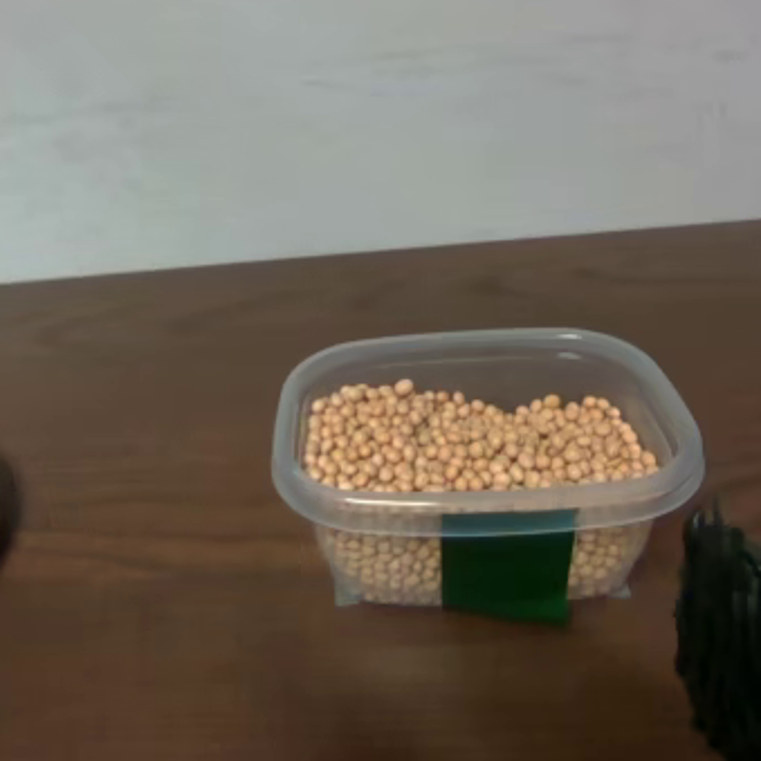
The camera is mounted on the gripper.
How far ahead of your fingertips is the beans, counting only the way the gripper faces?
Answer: 18.6 centimetres
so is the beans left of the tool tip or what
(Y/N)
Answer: N
